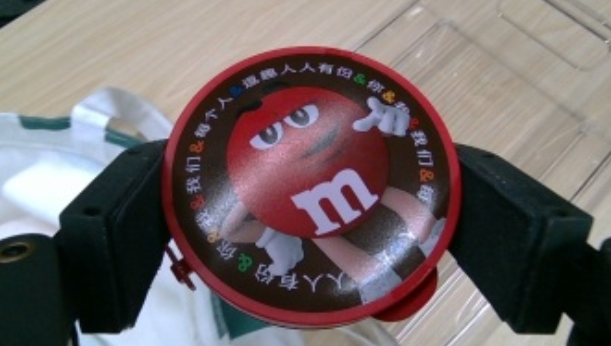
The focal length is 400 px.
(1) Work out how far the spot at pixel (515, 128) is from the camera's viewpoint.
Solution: Roughly 13.3 inches.
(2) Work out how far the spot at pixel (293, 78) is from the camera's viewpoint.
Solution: Roughly 3.9 inches.
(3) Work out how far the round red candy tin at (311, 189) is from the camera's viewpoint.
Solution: Roughly 3.5 inches.
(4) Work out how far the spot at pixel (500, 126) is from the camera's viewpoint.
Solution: Roughly 13.3 inches.
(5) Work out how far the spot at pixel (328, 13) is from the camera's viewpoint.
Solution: Roughly 14.6 inches.
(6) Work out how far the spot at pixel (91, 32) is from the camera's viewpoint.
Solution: Roughly 14.1 inches.
